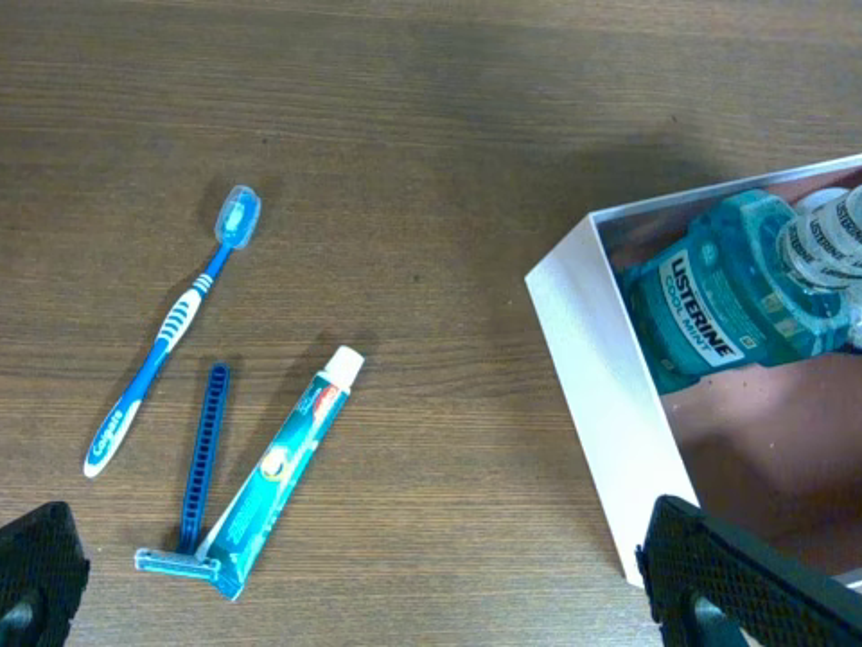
1. Fingertips to the toothpaste tube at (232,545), what's the distance?
A) 4.2 inches
B) 1.9 inches
C) 9.3 inches
D) 20.4 inches
C
2. Fingertips to the toothbrush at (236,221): how far?
A) 1.4 inches
B) 2.8 inches
C) 11.0 inches
D) 5.6 inches
C
3. Align with the mouthwash bottle at (735,304): left or right?
A) right
B) left
A
4. Along the gripper's forward direction, how far do the fingertips have left to the mouthwash bottle at (735,304)?
A) 3.8 inches
B) 6.1 inches
C) 9.8 inches
B
